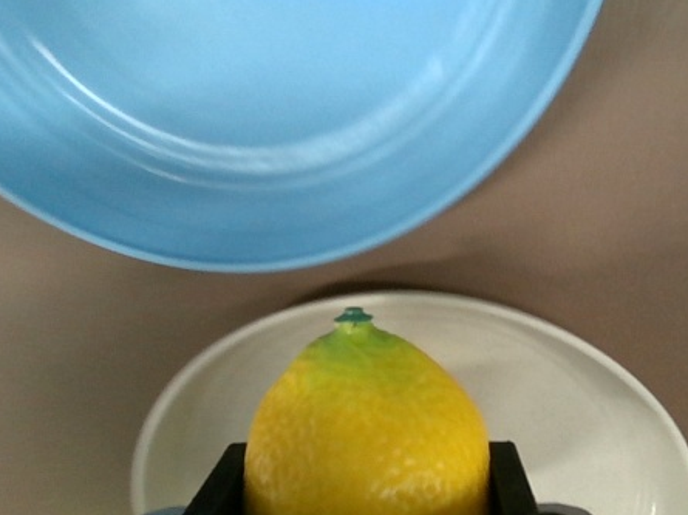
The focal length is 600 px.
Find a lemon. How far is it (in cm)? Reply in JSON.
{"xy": [368, 508], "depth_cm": 11.4}
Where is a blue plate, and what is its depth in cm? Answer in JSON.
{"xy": [241, 73], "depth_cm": 16.0}
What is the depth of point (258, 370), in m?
0.197
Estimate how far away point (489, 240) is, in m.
0.188
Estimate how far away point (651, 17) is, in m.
0.159
